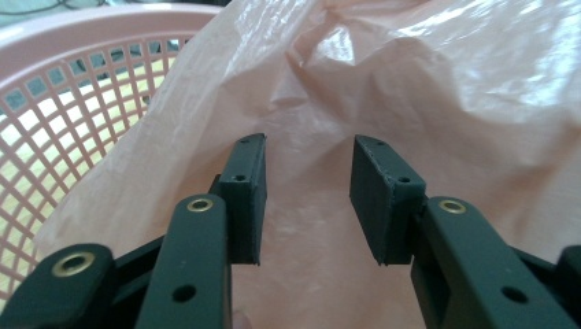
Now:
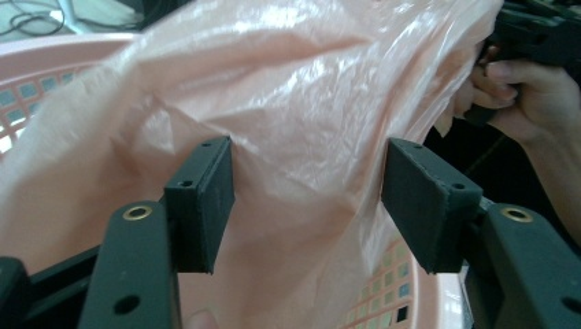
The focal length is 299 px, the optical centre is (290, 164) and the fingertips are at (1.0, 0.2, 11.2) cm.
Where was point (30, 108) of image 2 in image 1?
[117, 72]
